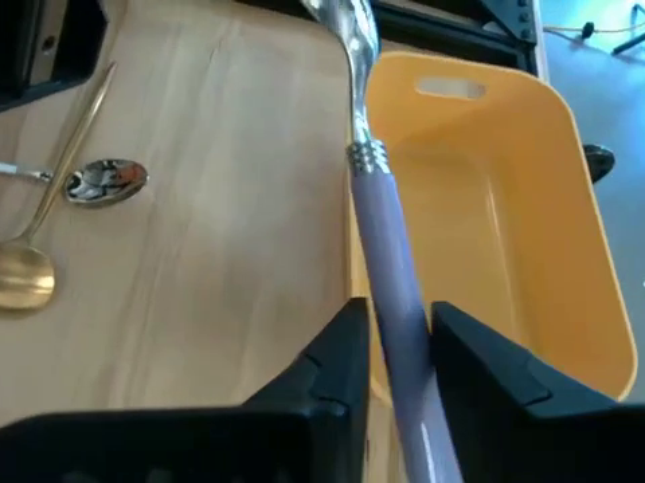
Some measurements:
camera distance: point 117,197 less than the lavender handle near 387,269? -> No
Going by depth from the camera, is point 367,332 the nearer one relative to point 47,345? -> Yes
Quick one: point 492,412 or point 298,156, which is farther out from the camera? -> point 298,156
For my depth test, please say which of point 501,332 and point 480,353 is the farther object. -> point 501,332
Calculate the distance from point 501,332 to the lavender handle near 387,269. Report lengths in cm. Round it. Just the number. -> 21
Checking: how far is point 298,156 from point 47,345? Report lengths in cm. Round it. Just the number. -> 18
